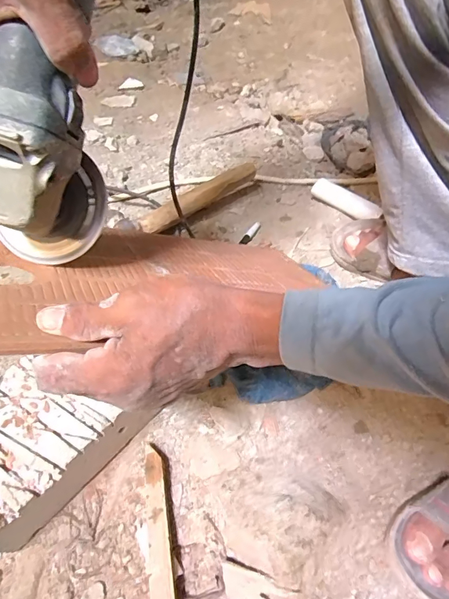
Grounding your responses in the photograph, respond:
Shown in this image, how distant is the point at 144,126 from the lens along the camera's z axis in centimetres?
80.5

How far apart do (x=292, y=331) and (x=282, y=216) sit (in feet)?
1.469

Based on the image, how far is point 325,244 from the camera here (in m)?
0.610

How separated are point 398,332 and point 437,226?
24.3cm

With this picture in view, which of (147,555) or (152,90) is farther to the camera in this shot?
(152,90)

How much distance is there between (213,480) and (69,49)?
37.6cm

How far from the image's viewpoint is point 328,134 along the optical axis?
80.5 centimetres

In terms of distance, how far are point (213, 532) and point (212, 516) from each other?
13 millimetres

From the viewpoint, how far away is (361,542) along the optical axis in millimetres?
372

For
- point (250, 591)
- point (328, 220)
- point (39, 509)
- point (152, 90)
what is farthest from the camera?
point (152, 90)

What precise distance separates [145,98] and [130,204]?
0.342 m

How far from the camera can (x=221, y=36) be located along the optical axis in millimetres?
1084

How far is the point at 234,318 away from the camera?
23.6cm

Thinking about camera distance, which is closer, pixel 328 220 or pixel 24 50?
pixel 24 50

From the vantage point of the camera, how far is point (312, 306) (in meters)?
0.235

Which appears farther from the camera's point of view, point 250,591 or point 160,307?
point 250,591

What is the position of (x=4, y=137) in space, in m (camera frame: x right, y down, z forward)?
(-0.130, -0.096, 0.240)

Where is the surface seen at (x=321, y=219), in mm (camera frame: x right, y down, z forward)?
(154, -126, 643)

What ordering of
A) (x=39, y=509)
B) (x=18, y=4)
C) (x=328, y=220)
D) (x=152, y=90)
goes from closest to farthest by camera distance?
1. (x=18, y=4)
2. (x=39, y=509)
3. (x=328, y=220)
4. (x=152, y=90)

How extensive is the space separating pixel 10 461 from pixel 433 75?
0.463 metres

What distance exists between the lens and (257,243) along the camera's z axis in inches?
23.85

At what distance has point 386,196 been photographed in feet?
1.385

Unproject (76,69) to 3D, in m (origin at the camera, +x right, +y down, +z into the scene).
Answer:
(-0.094, -0.145, 0.256)
